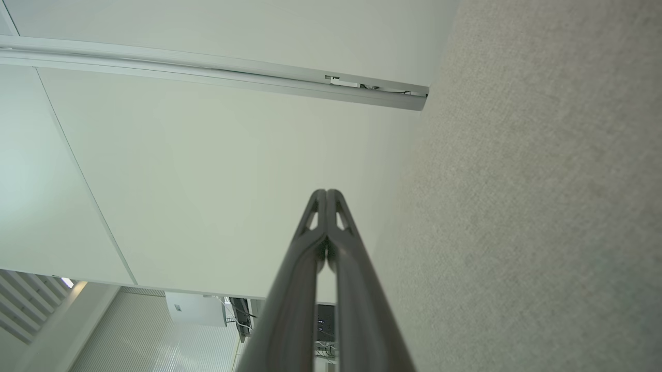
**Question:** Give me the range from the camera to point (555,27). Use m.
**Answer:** 0.148 m

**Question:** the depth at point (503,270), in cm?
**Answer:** 17.2 cm

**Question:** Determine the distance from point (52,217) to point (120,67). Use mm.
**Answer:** 715 mm

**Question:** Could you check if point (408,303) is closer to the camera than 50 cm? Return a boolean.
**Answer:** true

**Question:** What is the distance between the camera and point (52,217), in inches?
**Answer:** 34.9 in

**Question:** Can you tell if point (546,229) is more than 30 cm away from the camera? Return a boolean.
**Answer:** false

